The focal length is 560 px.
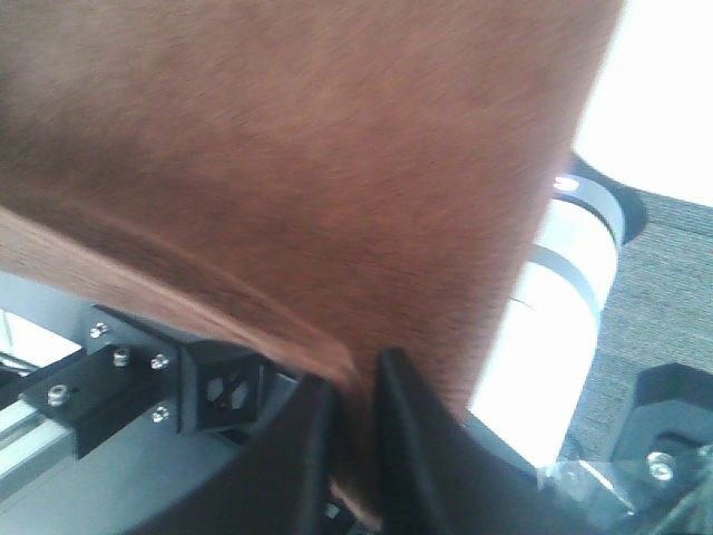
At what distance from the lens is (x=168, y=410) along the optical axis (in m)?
0.35

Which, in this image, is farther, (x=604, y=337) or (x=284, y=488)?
(x=604, y=337)

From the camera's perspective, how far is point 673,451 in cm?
20.2

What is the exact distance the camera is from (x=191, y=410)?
0.34 metres

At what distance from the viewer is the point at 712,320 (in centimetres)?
102.6

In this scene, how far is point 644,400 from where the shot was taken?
200 mm

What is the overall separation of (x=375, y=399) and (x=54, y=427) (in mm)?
247

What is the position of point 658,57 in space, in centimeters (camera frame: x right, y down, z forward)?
(10.3, -6.5, 19.3)

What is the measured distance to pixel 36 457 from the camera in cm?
27.1

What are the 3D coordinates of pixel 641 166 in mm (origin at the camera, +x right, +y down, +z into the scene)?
(105, -30, 207)

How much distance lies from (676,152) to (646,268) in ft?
3.12

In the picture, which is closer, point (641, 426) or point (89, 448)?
point (641, 426)

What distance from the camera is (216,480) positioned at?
0.07 meters

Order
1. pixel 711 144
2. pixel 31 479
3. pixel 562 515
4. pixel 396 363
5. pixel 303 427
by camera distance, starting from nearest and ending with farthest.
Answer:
1. pixel 562 515
2. pixel 303 427
3. pixel 396 363
4. pixel 711 144
5. pixel 31 479

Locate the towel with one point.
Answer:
(291, 156)

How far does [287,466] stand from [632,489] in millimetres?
169

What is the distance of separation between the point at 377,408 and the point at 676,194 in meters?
0.16

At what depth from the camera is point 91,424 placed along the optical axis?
0.30m
